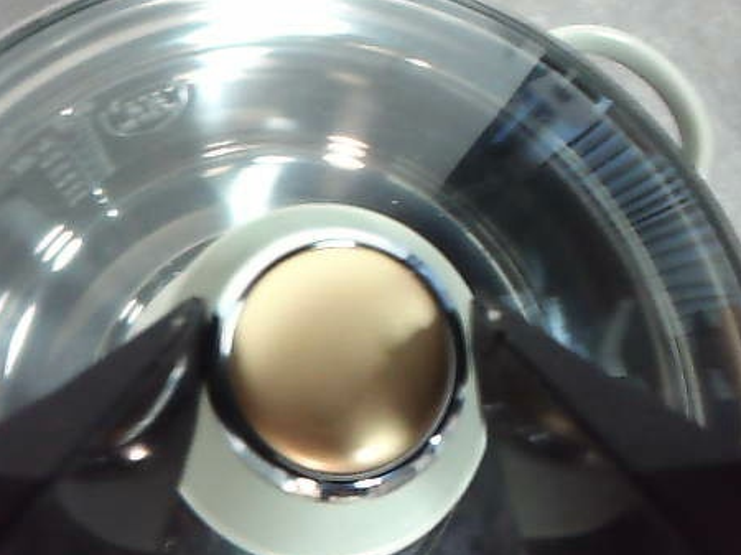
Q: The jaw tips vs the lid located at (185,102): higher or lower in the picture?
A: The jaw tips are lower in the picture.
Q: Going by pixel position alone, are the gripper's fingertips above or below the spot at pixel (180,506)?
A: In the photo, the gripper's fingertips are above the spot at pixel (180,506).
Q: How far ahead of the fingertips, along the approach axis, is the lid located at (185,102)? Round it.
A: It's 0.08 meters.
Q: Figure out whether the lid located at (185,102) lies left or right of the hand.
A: Left, judging by the image.
